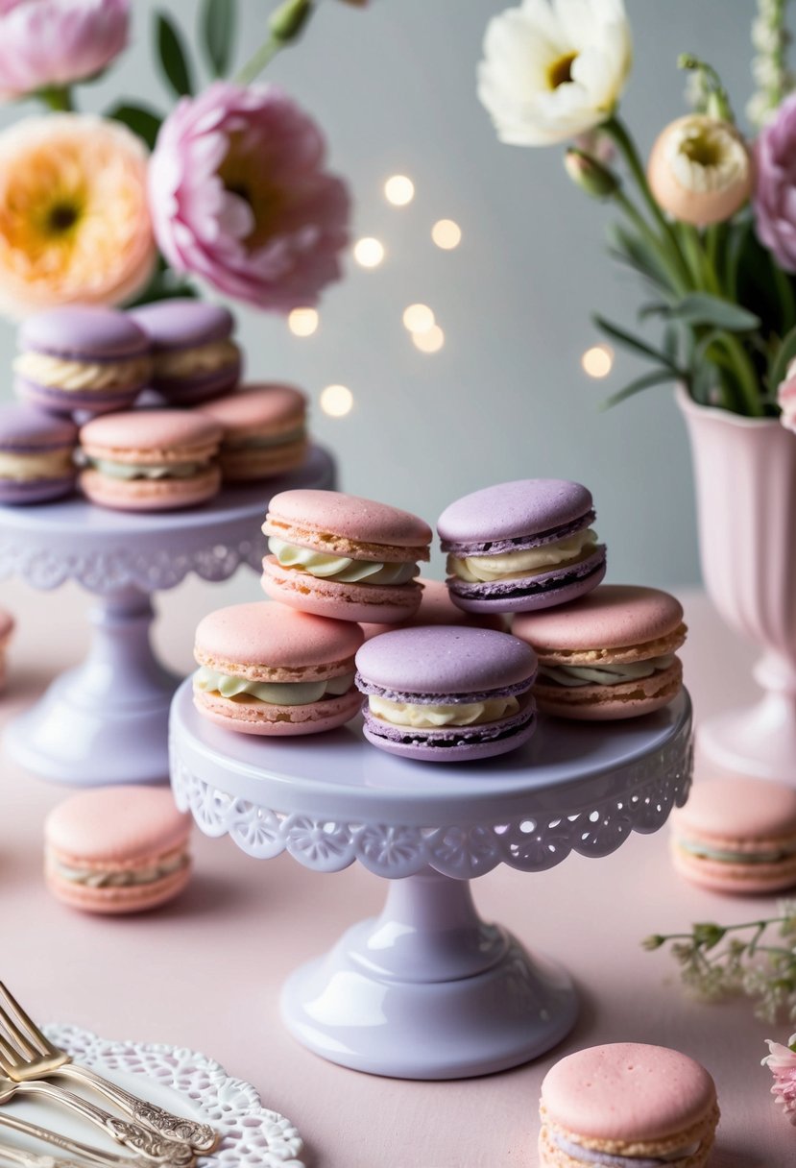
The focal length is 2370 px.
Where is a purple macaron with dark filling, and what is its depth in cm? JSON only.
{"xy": [447, 693], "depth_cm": 64.1}
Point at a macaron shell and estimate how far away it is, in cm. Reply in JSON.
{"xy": [277, 714], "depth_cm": 67.3}
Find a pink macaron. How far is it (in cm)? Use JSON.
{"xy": [607, 652], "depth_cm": 67.5}
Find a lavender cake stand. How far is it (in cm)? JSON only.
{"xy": [429, 865], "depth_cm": 64.7}
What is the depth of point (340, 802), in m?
0.64
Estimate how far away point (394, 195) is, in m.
1.06
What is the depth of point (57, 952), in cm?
75.9
